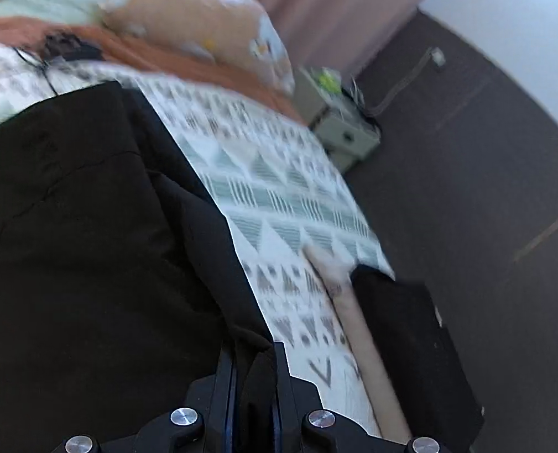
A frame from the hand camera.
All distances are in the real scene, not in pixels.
Question: How much is the distance from the spot at pixel (411, 147) to the spot at pixel (525, 142)?
Answer: approximately 0.57m

Question: Does the camera see the spot at pixel (311, 94) at a greater distance than the spot at pixel (363, 357)? Return a boolean.
Answer: true

Question: For this image, is the spot at pixel (437, 109) less than 2.9m away from the camera? Return a boolean.
Answer: true

Question: Which is closest to the camera between the spot at pixel (444, 91) and the spot at pixel (377, 124)?
Answer: the spot at pixel (444, 91)

Question: For this image, determine the depth of the spot at pixel (411, 147).
Answer: approximately 1.54m

Question: depth from camera for the spot at pixel (525, 142)
Answer: approximately 1.12m

Question: From the spot at pixel (311, 94), how far is the spot at pixel (377, 124)?
Answer: approximately 0.41m

Question: How long would a straight line from the spot at pixel (444, 91) to the spot at pixel (437, 109) be?
Answer: approximately 0.11m

